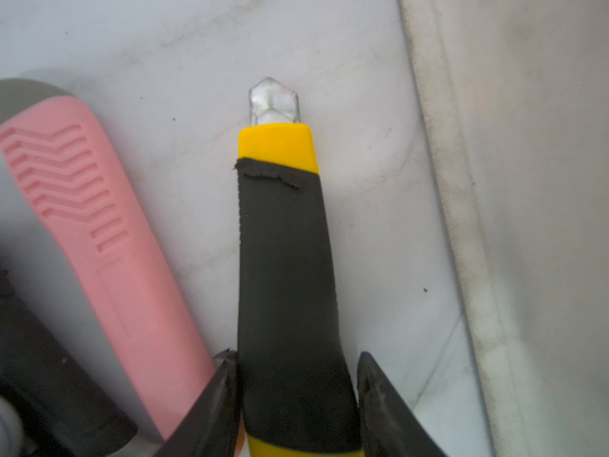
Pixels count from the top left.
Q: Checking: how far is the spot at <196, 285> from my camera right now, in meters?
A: 0.102 m.
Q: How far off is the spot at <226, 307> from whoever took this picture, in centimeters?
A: 10.2 cm.
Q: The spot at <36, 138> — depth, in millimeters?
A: 88 mm.
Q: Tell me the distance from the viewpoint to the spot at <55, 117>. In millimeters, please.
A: 88 mm.
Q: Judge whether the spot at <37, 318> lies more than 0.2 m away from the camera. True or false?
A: False.
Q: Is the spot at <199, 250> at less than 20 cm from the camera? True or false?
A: True.
